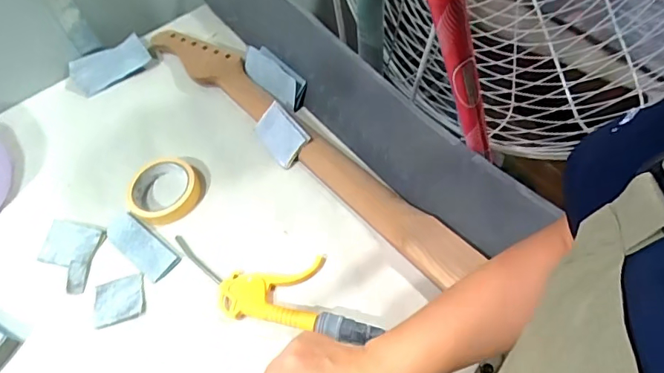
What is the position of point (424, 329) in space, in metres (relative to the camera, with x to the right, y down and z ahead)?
(0.071, 0.110, 0.359)

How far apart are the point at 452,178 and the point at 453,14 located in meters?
0.246

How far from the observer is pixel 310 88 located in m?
0.669

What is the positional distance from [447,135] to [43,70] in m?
0.719

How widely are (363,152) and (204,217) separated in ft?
0.752

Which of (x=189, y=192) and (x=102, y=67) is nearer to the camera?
(x=189, y=192)

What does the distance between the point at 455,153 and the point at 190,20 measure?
568mm

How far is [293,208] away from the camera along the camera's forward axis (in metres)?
0.611

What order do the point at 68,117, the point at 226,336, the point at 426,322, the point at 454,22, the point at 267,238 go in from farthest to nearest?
the point at 68,117 > the point at 267,238 > the point at 226,336 > the point at 426,322 > the point at 454,22

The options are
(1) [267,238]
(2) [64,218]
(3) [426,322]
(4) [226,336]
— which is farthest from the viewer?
(2) [64,218]

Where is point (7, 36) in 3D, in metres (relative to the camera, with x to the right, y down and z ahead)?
(-0.529, -0.245, 0.758)

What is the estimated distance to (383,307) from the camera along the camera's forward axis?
1.731 feet

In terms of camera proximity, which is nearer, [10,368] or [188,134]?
[10,368]

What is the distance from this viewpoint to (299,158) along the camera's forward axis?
64.0cm

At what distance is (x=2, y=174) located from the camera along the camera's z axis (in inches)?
26.41

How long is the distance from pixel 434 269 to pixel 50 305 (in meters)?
0.463

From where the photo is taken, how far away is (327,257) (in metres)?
0.563

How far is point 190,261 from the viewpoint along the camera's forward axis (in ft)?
1.921

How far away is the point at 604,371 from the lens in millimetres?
184

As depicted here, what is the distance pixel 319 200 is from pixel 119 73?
0.426 metres

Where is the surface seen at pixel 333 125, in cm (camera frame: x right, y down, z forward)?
(0.2, -8.4, 64.2)

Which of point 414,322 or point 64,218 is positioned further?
point 64,218

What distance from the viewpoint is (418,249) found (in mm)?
534
